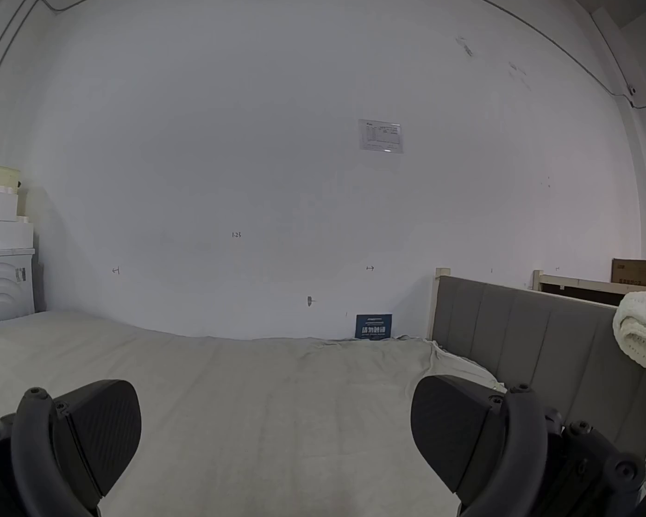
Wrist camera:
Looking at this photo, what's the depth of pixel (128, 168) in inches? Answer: 40.6 in.
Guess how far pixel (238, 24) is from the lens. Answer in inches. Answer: 42.1 in.
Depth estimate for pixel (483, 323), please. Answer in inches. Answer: 31.2 in.
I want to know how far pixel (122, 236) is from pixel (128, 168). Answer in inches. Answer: 14.0 in.
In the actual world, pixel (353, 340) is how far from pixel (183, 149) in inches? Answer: 47.4 in.
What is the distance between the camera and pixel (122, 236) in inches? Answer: 41.0 in.
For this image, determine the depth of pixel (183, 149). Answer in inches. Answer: 42.2 in.
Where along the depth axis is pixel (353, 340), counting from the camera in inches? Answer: 45.0 in.
